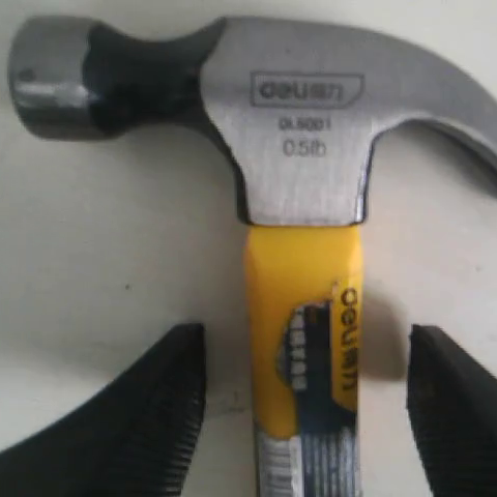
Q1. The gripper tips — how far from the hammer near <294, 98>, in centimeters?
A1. 6.2

